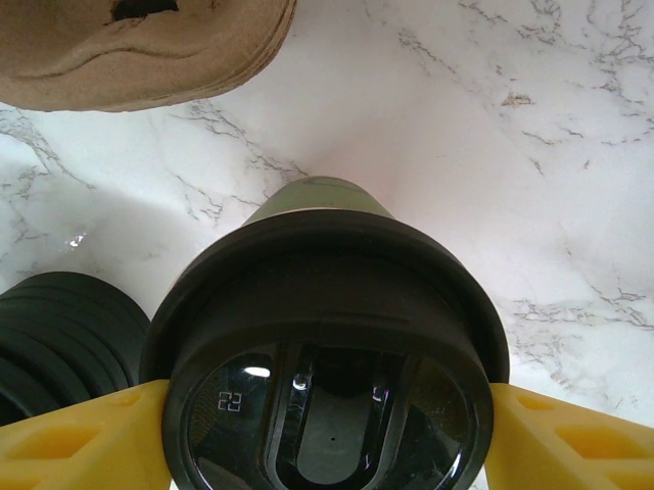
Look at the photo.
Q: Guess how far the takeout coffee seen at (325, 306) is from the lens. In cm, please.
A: 7.0 cm
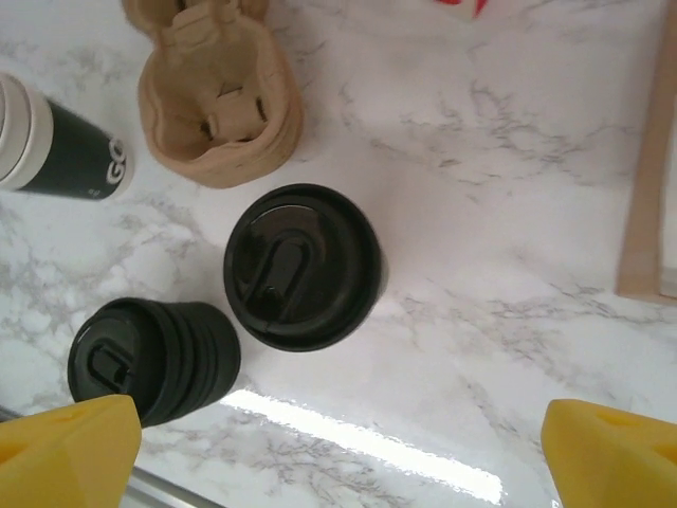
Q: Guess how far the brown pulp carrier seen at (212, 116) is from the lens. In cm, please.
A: 32.4 cm
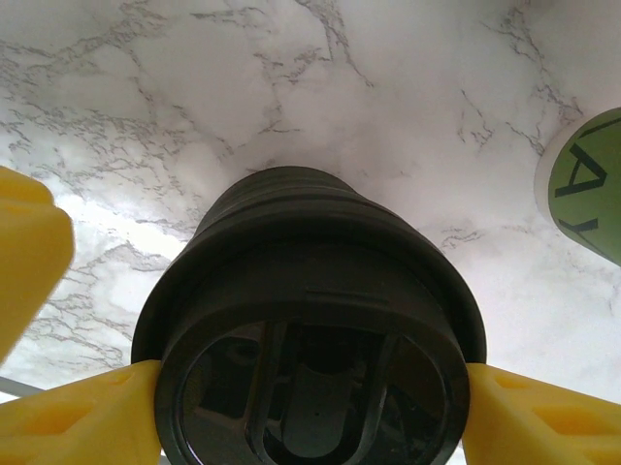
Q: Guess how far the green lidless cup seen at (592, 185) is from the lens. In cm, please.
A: 14.9 cm
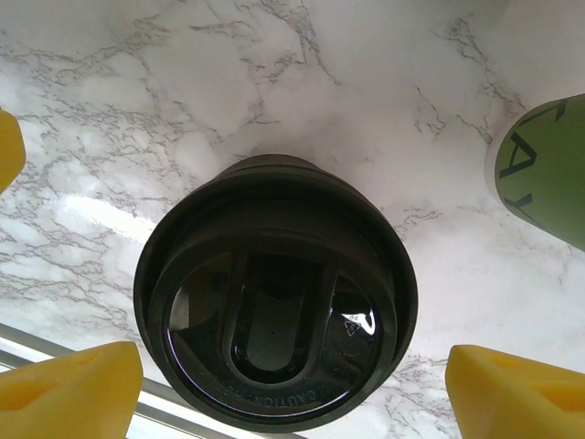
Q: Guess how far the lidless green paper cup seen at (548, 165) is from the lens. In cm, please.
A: 14.9 cm
